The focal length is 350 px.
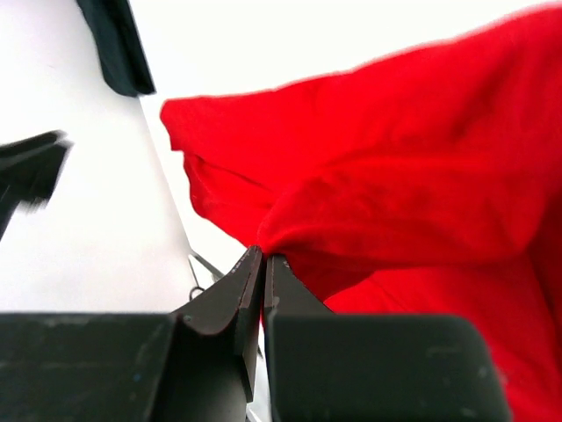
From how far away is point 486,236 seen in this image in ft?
0.54

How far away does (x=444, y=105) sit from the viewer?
0.17 m

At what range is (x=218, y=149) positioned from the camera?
446 mm

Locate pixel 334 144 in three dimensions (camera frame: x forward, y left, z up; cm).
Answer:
(24.5, -3.8, 5.1)

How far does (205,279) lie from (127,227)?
0.24 m

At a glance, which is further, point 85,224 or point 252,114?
point 85,224

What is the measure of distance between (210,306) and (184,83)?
0.49 meters

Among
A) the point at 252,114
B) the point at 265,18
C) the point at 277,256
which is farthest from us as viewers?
the point at 252,114

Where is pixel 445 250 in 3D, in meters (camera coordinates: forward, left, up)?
(0.172, -0.083, -0.017)

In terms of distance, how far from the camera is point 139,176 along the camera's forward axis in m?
0.88

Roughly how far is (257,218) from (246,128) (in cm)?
11.2

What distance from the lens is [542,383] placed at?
173 millimetres

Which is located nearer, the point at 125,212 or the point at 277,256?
the point at 277,256

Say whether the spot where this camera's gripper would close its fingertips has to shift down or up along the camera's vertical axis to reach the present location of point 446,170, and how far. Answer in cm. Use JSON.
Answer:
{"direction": "up", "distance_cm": 4.0}

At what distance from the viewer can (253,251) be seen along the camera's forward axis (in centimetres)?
13.5

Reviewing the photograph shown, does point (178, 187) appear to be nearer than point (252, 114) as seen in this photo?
No

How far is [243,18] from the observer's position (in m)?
0.30

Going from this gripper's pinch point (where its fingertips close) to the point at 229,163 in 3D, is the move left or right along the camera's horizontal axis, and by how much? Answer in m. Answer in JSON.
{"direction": "left", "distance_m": 0.058}

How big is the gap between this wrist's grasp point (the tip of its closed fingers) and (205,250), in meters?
0.67

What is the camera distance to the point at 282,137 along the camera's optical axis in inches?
11.98

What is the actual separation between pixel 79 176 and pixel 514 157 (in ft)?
2.90

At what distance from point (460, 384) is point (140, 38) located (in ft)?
2.40

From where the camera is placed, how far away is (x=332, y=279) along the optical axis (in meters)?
0.17

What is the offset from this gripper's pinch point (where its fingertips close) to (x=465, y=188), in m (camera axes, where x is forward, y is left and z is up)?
(0.018, -0.097, 0.030)

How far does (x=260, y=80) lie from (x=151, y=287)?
766mm

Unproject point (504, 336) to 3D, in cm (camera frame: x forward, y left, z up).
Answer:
(18.4, -12.1, -6.5)

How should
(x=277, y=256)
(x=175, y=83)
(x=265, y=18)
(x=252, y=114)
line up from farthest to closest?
1. (x=175, y=83)
2. (x=252, y=114)
3. (x=265, y=18)
4. (x=277, y=256)
